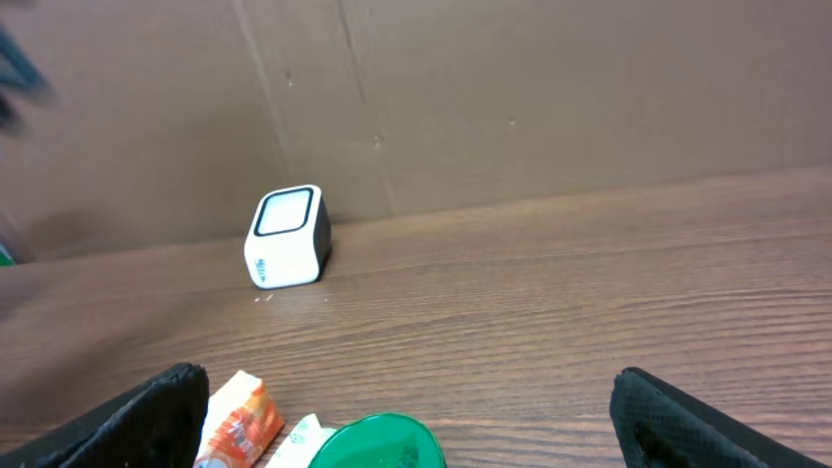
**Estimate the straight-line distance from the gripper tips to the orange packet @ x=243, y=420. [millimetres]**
246 mm

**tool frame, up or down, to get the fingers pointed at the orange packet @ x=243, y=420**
down

